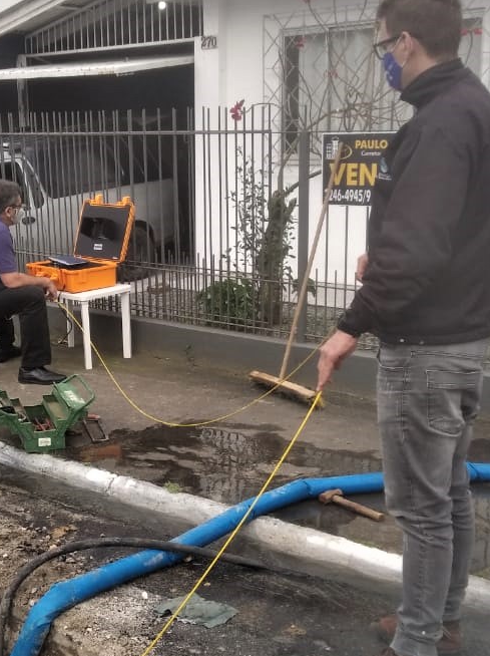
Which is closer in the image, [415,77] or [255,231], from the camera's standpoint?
[415,77]

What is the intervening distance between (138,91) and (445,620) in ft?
38.3

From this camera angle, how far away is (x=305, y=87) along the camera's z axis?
1003 cm

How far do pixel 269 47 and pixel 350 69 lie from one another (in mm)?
996

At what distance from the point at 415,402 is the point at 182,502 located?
2.31 m

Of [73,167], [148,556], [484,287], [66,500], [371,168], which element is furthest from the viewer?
[73,167]

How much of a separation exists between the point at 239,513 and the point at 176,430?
73.6 inches

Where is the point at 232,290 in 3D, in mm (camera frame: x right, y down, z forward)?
(-107, -313, 8140)

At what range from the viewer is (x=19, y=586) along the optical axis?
4.10 m

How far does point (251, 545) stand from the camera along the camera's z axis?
4678 millimetres

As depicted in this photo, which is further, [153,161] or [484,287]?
[153,161]

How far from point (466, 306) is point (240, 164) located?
698 cm

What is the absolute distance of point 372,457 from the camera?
591 cm

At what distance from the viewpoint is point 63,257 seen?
8.63 metres

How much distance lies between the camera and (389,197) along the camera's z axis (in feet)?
10.3

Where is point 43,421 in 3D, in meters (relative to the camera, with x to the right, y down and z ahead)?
(-1.35, 0.63, 6.33)

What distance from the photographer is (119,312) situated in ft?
29.8

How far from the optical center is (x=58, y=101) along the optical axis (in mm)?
14654

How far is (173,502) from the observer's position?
519cm

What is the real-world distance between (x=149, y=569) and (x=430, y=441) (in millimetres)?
1625

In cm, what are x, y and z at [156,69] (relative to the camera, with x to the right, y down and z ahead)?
(-117, -339, 1277)

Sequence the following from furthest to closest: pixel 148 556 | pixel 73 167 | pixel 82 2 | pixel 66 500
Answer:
pixel 82 2 → pixel 73 167 → pixel 66 500 → pixel 148 556

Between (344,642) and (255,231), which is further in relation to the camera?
(255,231)
